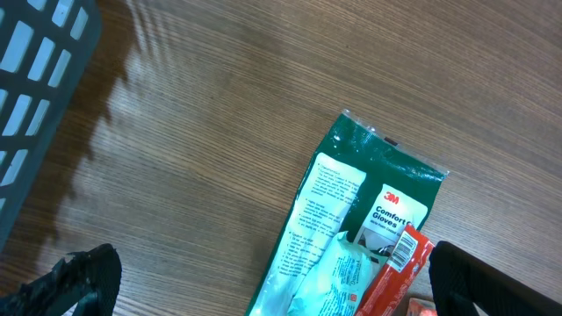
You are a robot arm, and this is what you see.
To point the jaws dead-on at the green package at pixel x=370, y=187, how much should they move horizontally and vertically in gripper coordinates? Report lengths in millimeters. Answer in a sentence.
Aligning the claw with the green package at pixel x=370, y=187 in the gripper frame takes 84 mm to the right and 72 mm down.

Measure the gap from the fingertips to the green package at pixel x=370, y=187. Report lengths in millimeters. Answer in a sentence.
The green package at pixel x=370, y=187 lies roughly 196 mm from the fingertips.

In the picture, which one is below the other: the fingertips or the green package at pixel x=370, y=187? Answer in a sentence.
In the picture, the fingertips are below the green package at pixel x=370, y=187.

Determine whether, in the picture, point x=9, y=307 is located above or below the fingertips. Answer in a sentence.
Point x=9, y=307 appears below the fingertips in the picture.

